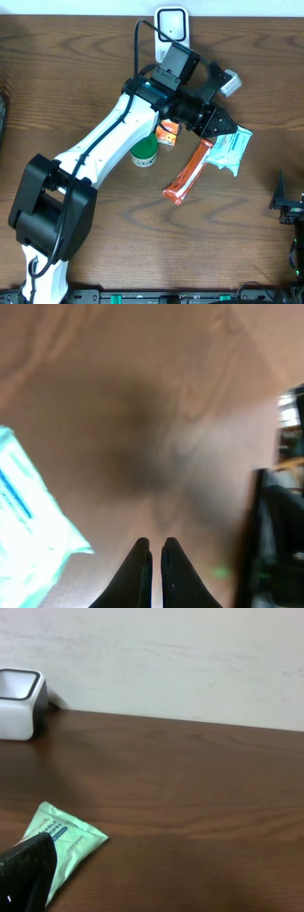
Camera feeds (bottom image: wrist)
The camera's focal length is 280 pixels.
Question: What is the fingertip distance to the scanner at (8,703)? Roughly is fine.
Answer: Approx. 18 in.

